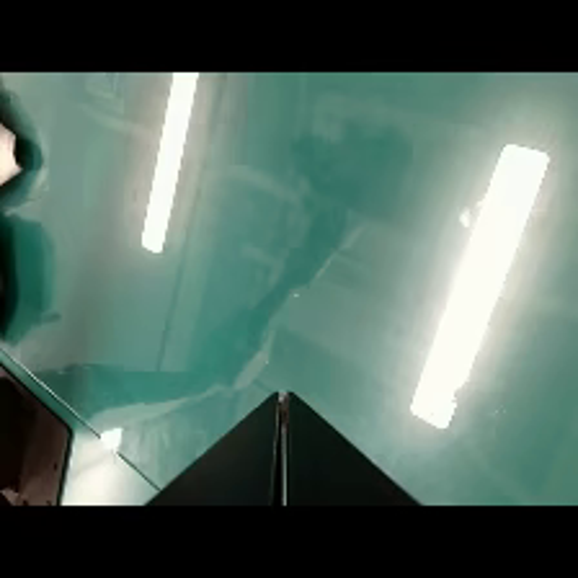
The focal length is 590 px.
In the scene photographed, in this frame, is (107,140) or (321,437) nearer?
(321,437)

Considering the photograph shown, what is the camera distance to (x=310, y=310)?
41.9 cm

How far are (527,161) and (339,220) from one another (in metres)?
0.12

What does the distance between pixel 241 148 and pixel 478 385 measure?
9.42 inches

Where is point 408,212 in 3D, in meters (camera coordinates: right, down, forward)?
(0.096, -0.066, 0.361)

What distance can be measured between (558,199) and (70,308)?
47.9cm

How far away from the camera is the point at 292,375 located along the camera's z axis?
1.435 feet

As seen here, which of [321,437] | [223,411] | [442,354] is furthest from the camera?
[223,411]

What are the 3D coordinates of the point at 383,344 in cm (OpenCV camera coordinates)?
(8.6, 1.5, 38.4)

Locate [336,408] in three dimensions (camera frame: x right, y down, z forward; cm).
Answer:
(6.0, 6.2, 41.5)

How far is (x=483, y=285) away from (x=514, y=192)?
5.3 cm

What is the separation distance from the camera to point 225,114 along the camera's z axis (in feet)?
1.48

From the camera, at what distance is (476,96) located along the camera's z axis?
1.071 feet

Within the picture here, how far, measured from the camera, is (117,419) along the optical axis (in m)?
0.60

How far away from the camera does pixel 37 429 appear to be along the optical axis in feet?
2.33

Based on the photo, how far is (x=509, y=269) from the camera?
32.7 cm

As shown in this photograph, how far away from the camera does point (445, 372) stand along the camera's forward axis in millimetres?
360

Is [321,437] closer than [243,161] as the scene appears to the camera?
Yes

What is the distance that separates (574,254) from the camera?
1.002ft

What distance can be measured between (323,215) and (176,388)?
21.7cm

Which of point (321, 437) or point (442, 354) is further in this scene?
point (442, 354)

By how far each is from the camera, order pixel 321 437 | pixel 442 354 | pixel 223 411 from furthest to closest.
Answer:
pixel 223 411 → pixel 442 354 → pixel 321 437

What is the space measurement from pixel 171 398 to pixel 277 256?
181mm
